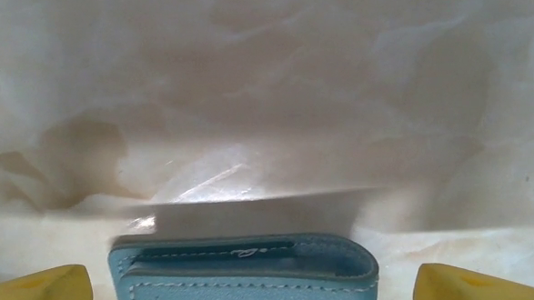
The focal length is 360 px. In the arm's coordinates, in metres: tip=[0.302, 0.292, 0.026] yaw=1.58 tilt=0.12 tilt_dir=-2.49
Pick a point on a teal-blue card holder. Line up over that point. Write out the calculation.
Teal-blue card holder: pixel (278, 297)
Where the gripper would land: (255, 257)
Error right in the image ≈ 0.007 m
Error up in the image ≈ -0.010 m
Image right, in the arm's axes = (cos(yaw), sin(yaw)) = (cos(1.58), sin(1.58)) = (-0.009, 1.000)
Image up, in the arm's axes = (-sin(yaw), cos(yaw)) = (-1.000, -0.009)
Move = error right × image right + error up × image up = 0.007 × (-0.009, 1.000) + (-0.010) × (-1.000, -0.009) = (0.010, 0.007) m
Target = tip + move = (0.302, 0.292) + (0.010, 0.007) = (0.312, 0.299) m
Length of the move = √(0.010² + 0.007²) = 0.012 m
Lined up before moving (within 0.02 m)? 0.012 < 0.02, so yes
